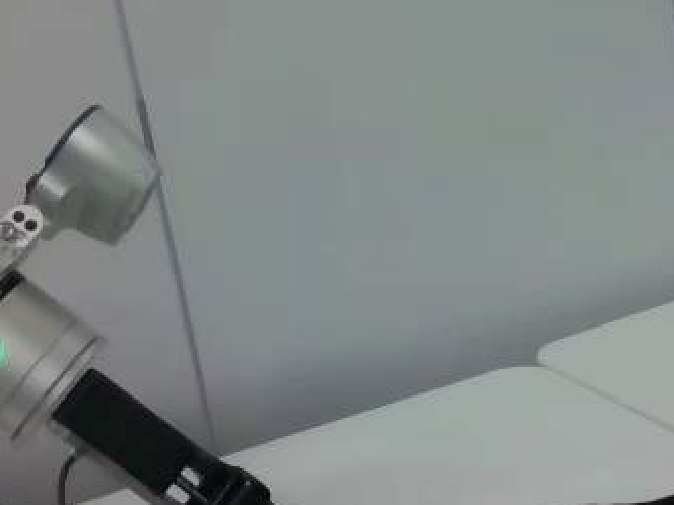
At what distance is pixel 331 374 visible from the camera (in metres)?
0.870

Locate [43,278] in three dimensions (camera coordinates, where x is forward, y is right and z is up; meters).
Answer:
(0.808, -0.186, -0.016)

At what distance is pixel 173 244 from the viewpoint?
2.692 feet

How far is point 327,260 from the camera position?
851mm

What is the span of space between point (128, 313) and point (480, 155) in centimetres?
26.4

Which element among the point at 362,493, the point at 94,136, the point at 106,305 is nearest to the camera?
the point at 94,136

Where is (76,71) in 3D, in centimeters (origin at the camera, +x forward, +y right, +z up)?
(77.6, -16.2, 11.3)

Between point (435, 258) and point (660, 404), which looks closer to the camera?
point (660, 404)

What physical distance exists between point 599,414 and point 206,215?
0.936 ft

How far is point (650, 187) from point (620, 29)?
123mm

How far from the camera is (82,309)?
0.817 metres

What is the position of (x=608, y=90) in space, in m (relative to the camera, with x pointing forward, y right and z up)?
(0.881, 0.198, 0.118)

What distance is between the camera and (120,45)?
78.0cm

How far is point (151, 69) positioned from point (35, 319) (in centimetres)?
32.3

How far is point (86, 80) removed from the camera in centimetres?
77.9

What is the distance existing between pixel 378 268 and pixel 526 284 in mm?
117

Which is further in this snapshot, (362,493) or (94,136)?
(362,493)

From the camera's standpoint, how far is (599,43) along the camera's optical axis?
0.871 meters

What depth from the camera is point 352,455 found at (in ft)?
2.463

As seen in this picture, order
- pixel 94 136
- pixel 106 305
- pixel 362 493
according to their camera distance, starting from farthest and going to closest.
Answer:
pixel 106 305, pixel 362 493, pixel 94 136

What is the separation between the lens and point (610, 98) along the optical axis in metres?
0.883

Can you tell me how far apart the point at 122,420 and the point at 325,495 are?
22.7 cm
